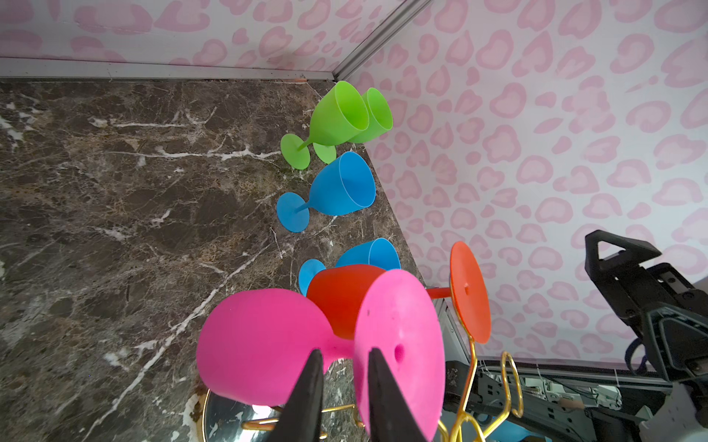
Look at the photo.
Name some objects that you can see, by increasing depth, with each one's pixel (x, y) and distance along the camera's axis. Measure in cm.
- pink plastic goblet: [397, 316]; 12.6 cm
- orange plastic goblet: [470, 297]; 20.0 cm
- green plastic goblet: [342, 114]; 38.6 cm
- blue plastic goblet: [379, 252]; 40.6 cm
- blue plastic goblet: [346, 185]; 42.5 cm
- blue plastic goblet: [311, 267]; 47.5 cm
- green plastic goblet: [380, 113]; 51.1 cm

